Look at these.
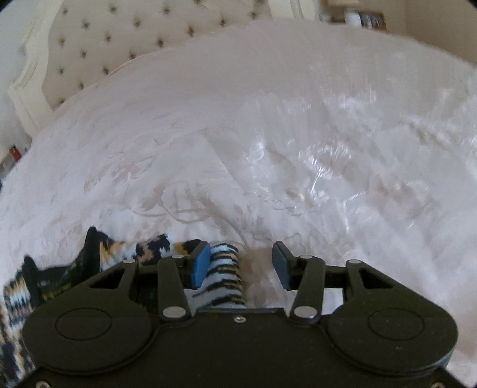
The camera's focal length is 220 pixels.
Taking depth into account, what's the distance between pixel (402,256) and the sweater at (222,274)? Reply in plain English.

That's roughly 11.9 cm.

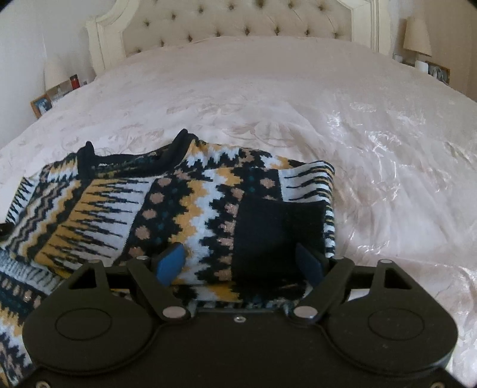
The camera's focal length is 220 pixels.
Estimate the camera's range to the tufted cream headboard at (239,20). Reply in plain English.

Looks like 84.2 cm.

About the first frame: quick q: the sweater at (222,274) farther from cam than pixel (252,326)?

Yes.

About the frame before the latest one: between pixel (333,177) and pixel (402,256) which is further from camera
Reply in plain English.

Pixel (333,177) is further.

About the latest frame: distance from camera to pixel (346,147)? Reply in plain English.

Pixel (346,147) sits about 21.4 cm away.

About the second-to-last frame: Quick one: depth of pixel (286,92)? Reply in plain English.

Somewhere near 30.6 cm.

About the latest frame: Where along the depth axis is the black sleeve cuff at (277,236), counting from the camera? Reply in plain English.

Depth: 13.3 cm.

